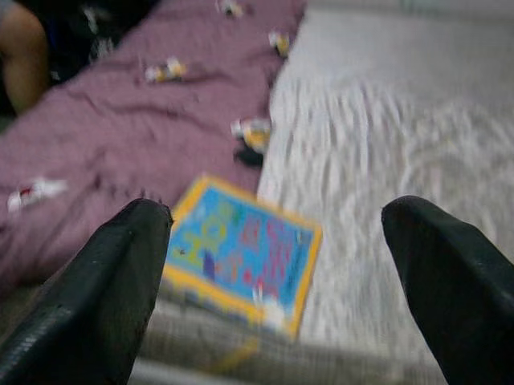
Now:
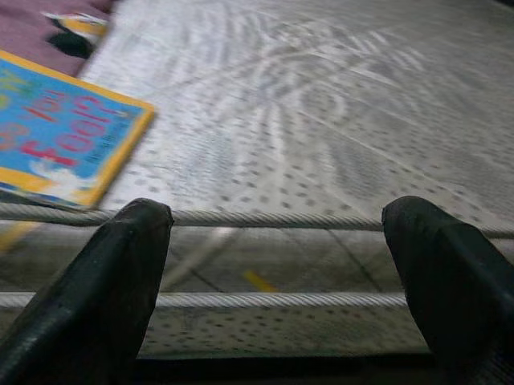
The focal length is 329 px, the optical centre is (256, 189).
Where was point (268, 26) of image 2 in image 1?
[406, 116]
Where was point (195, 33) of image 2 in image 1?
[341, 130]
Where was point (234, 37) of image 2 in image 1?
[375, 133]
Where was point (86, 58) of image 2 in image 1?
[260, 168]
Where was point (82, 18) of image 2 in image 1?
[255, 129]
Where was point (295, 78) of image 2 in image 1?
[440, 188]
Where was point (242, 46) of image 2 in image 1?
[384, 146]
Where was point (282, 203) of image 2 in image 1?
hidden
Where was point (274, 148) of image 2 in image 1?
hidden
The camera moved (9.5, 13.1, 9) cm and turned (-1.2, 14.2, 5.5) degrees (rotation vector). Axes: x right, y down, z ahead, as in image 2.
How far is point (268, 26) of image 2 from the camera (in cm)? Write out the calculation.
Match in image 1: (406, 116)
Lens distortion: small
Without the rotation = (406, 116) rotated by (1.2, -14.2, -5.5) degrees = (309, 105)
Parallax in y = 105 - 26 = 79 px
Pixels from centre = 105 - 189 = -84 px
Depth = (focal length × move down - pixels from centre × move ahead) / parallax = (329 × 13.1 - (-84) × 9) / 79 = (4309.9 - (-756)) / 79 = 5065.9 / 79 = 64.1 cm
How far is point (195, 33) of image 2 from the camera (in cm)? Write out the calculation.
Match in image 1: (341, 130)
Lens distortion: small
Without the rotation = (341, 130) rotated by (1.2, -14.2, -5.5) degrees = (252, 121)
Parallax in y = 121 - 33 = 88 px
Pixels from centre = 121 - 189 = -68 px
Depth = (focal length × move down - pixels from centre × move ahead) / parallax = (329 × 13.1 - (-68) × 9) / 88 = (4309.9 - (-612)) / 88 = 4921.9 / 88 = 55.9 cm
